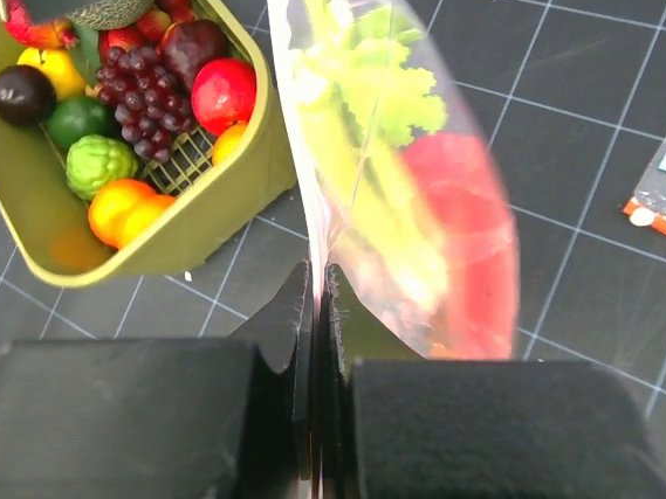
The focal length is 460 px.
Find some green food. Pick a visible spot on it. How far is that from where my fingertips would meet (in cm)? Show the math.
Where the fingertips would meet: at (317, 273), depth: about 14.9 cm
Green food: at (98, 160), depth: about 48.6 cm
Forward = object depth - fingertip depth = 48.6 - 14.9 = 33.7 cm
Right of the fingertips: about -23.9 cm
Down from the fingertips: about -7.9 cm
Straight-line distance = sqrt(forward^2 + right^2 + down^2) = sqrt(33.7^2 + (-23.9)^2 + (-7.9)^2) = 42.1 cm
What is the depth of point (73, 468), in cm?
2.9
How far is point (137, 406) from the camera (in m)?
0.032
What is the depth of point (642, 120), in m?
0.429
